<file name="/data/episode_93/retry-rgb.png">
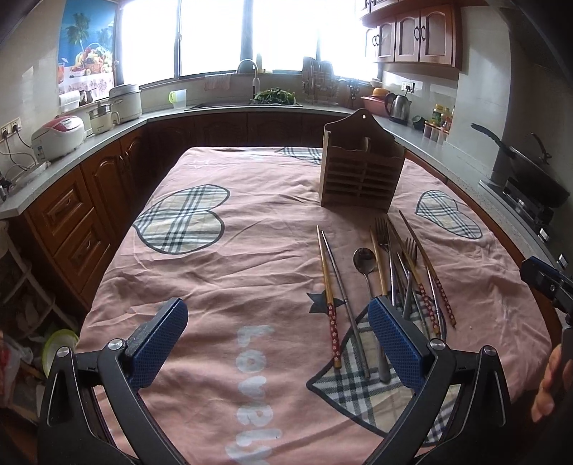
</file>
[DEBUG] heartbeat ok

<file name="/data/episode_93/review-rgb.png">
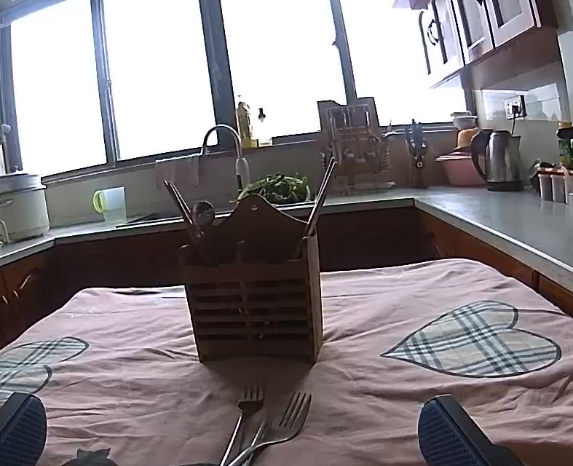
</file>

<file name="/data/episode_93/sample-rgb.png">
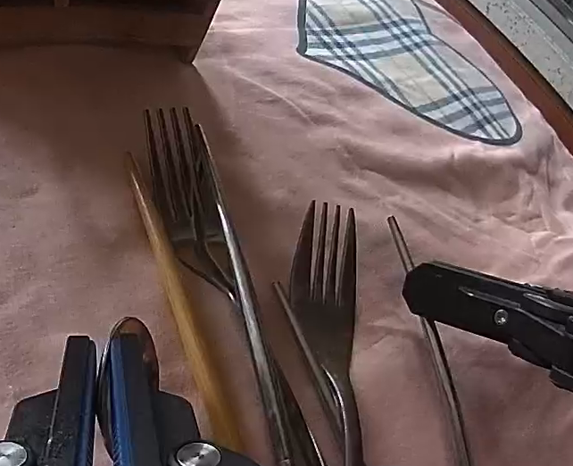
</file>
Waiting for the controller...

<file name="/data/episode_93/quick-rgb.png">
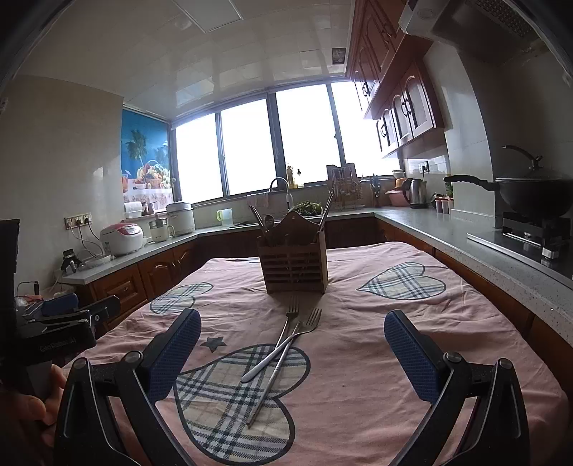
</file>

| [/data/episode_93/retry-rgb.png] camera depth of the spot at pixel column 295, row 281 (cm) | 26.0 |
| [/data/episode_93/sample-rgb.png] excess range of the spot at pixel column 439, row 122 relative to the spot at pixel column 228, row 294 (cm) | 15.0 |
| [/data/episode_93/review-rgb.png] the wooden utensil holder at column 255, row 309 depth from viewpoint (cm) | 48.6 |
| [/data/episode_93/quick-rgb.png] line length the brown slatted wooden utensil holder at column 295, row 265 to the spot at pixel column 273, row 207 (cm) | 169.8 |
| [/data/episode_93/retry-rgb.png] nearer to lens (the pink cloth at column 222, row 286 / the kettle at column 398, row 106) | pink cloth |
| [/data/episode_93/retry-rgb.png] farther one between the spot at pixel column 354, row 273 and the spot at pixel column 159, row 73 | spot at pixel column 159, row 73 |
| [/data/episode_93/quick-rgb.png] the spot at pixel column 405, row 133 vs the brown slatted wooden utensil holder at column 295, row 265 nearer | brown slatted wooden utensil holder at column 295, row 265 |
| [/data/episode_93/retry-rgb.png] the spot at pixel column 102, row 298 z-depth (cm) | 21.4 |
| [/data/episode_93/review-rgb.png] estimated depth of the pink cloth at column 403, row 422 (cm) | 33.4 |
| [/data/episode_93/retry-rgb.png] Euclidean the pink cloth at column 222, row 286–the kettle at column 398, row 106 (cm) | 165.6 |
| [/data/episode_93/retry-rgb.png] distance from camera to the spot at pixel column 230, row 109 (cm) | 120.7 |
